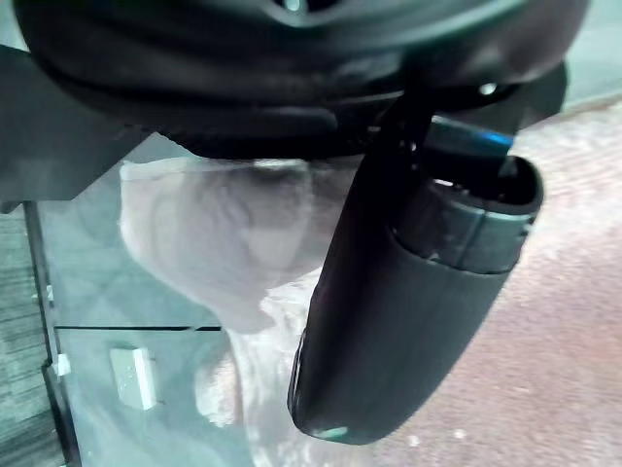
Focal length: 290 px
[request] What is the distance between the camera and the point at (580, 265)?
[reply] 4.8in.
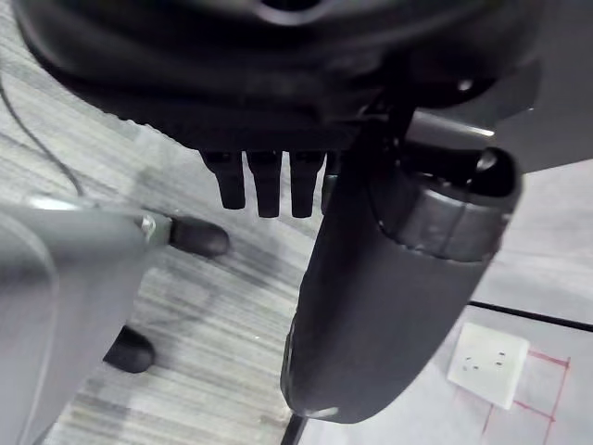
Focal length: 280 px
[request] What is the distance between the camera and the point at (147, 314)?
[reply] 22.5in.
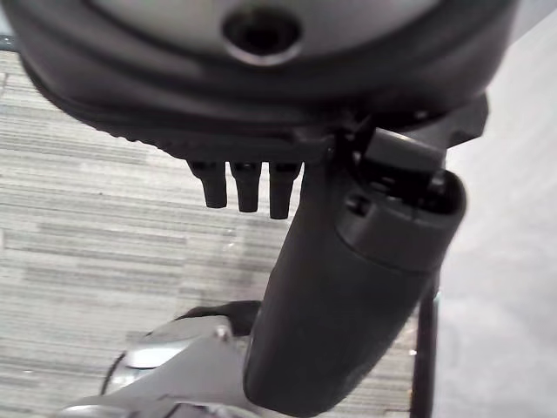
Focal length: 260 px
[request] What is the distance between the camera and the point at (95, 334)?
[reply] 22.4in.
